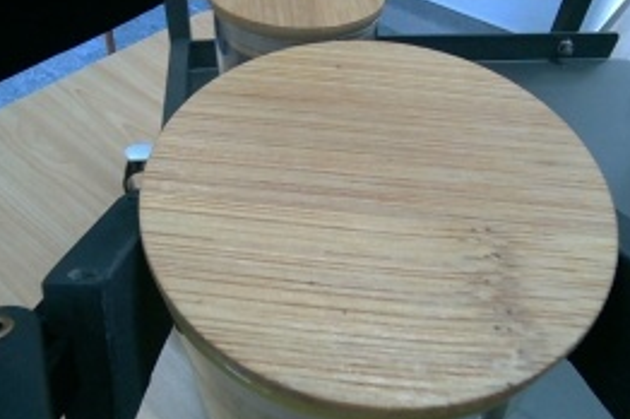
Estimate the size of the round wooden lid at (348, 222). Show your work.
Physical size ≈ 5.5 cm
Edges: (147, 165), (605, 296)
Size in the image = √((605 − 147)² + (296 − 165)²) = 476 px
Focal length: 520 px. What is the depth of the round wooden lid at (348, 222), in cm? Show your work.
Depth = focal length × physical size / size in the image = 520 × 5.5 / 476 = 6.0 cm
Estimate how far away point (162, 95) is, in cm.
49.4
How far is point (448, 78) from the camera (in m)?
0.078
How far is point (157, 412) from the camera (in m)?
0.291
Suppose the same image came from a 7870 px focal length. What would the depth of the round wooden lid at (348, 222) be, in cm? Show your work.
Depth = focal length × physical size / size in the image = 7870 × 5.5 / 476 = 90.9 cm
